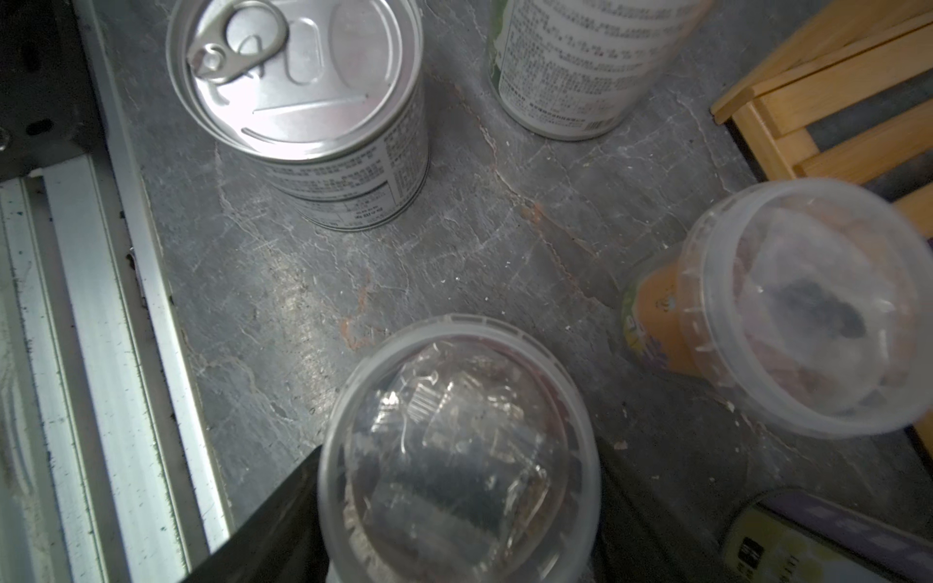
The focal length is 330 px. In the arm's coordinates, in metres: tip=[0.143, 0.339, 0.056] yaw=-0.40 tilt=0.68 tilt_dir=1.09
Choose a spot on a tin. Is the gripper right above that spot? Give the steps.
Tin: pixel (296, 77)
Going straight down, the gripper lands at: (455, 432)
Gap right in the picture ≈ -0.052 m
Gap up in the picture ≈ 0.106 m
Picture right, in the arm's axes = (cos(yaw), sin(yaw)) = (cos(-0.40), sin(-0.40)) = (0.921, -0.389)
Picture up, in the arm's axes = (-sin(yaw), cos(yaw)) = (0.389, 0.921)
Move = gap right * picture right + gap up * picture up = -0.052 * (0.921, -0.389) + 0.106 * (0.389, 0.921) = (-0.007, 0.118) m
New position = tip + move = (0.143, 0.339) + (-0.007, 0.118) = (0.136, 0.457) m
Length of the move = sqrt((-0.007)^2 + 0.118^2) = 0.118 m
Lined up (within 0.02 m)? 0.118 >= 0.02, so no
